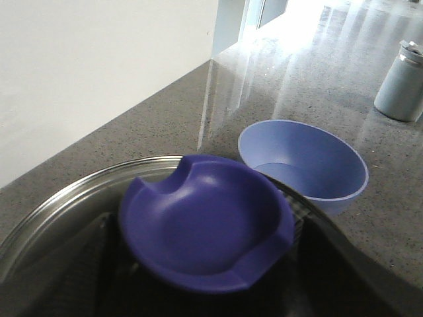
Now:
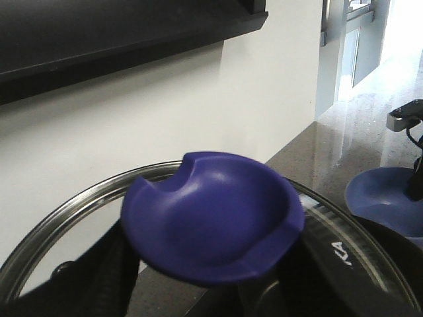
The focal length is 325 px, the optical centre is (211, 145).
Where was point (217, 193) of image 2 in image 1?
moved
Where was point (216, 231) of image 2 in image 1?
moved
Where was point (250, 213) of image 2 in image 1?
moved
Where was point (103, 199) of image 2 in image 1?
moved
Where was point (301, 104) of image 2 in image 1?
[195, 32]
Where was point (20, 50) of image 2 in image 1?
out of view
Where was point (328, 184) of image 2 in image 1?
[216, 132]
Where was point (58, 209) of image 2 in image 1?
moved
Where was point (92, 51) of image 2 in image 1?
out of view
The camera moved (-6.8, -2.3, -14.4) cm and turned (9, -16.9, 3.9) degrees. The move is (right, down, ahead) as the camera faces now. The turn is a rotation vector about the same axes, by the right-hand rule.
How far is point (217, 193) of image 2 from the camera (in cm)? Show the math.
Match in image 1: it moved, so can't triangulate
Depth by eye ~ 12.6 cm
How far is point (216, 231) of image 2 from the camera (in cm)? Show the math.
Match in image 1: it moved, so can't triangulate
Depth by eye ~ 11.4 cm
